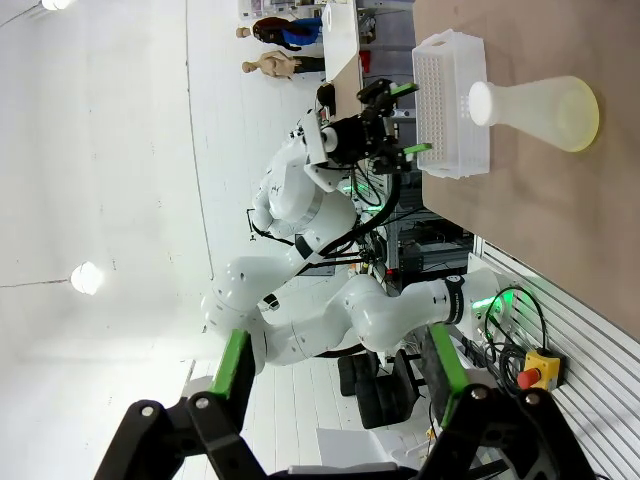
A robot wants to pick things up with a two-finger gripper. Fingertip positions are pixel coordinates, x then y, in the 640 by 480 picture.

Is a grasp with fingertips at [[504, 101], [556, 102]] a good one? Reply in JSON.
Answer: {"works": false, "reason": "finger_hits_object"}

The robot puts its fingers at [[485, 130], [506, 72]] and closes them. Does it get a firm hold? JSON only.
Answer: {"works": true}

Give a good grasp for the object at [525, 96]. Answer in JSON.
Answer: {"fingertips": [[499, 131], [501, 79]]}

